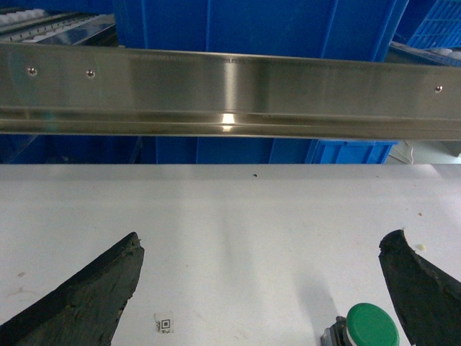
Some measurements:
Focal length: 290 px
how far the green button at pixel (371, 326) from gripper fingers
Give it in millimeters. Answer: 165 mm, roughly.
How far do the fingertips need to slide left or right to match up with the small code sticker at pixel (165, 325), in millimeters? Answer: Maybe 73 mm to the left.
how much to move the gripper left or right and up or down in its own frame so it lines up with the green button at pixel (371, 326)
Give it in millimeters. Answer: Move 91 mm to the right and 128 mm down.
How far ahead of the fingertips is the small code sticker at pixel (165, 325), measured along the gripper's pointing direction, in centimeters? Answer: Something like 8.6 cm.
